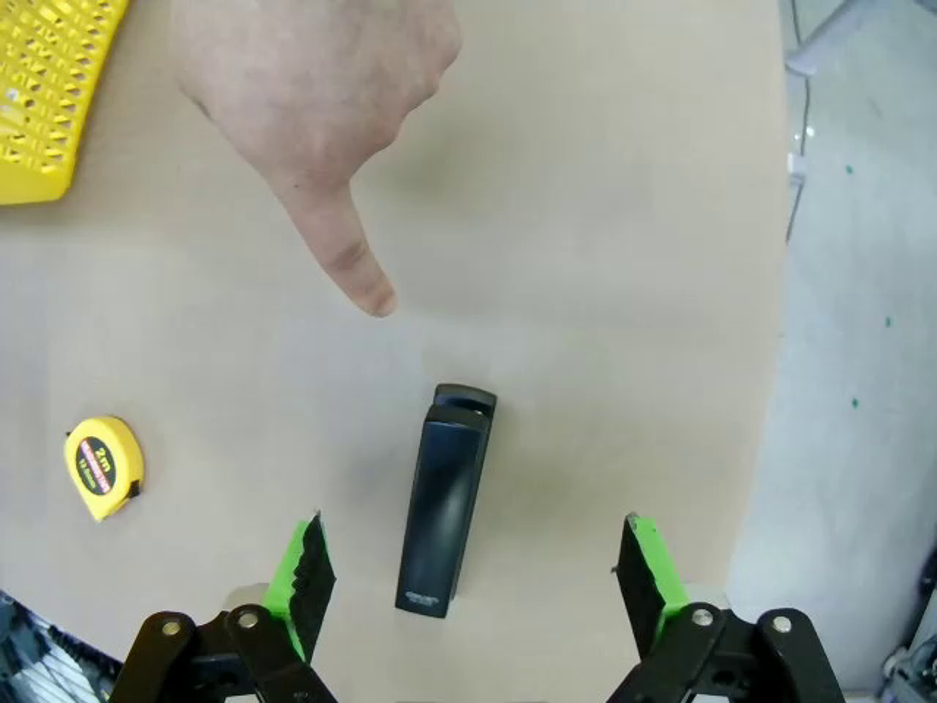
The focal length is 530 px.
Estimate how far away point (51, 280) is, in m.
0.299
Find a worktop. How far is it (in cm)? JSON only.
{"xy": [615, 220], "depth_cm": 27.0}
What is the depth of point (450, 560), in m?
0.244
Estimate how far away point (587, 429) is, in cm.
27.7
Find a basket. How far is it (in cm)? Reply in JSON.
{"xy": [51, 88], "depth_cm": 23.3}
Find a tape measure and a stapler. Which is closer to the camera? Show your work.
Tape measure: at (103, 466), depth ~ 28.0 cm
Stapler: at (442, 500), depth ~ 23.5 cm
Comparison: 23.5 < 28.0
Answer: stapler
